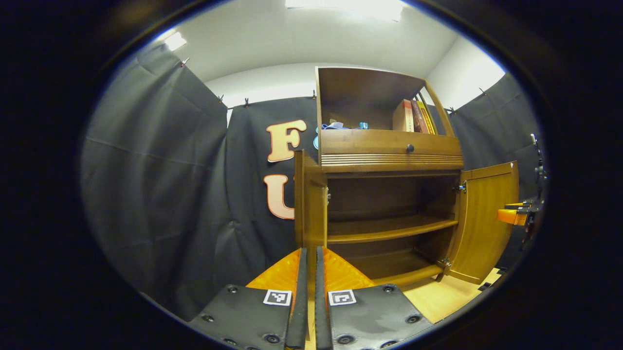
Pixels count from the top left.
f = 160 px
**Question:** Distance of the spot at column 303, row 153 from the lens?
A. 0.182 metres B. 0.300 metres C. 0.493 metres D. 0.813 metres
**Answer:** A

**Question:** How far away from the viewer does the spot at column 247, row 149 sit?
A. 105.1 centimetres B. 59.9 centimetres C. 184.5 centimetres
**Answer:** A

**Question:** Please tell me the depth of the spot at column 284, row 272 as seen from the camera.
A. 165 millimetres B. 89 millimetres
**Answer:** B

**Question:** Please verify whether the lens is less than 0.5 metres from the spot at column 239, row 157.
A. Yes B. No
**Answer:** B

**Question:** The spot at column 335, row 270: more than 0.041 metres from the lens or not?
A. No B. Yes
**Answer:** B

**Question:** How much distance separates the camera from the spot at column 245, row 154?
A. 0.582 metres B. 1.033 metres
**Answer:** B

